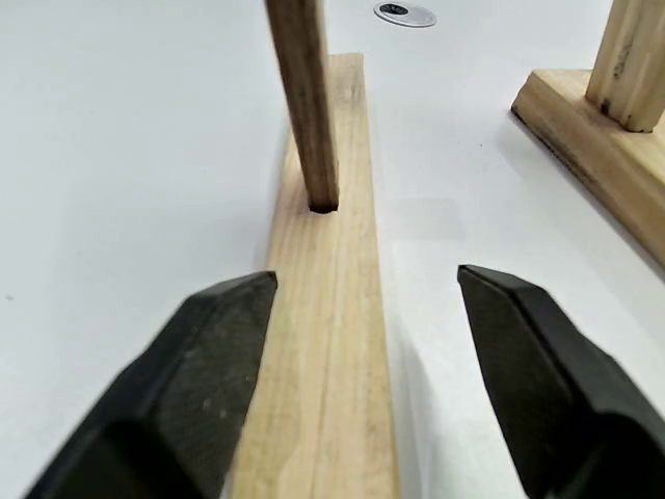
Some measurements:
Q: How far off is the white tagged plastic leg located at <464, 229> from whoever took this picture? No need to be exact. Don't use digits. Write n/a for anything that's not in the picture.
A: n/a
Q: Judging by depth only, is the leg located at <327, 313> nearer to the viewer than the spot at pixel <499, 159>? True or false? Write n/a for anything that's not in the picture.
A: True.
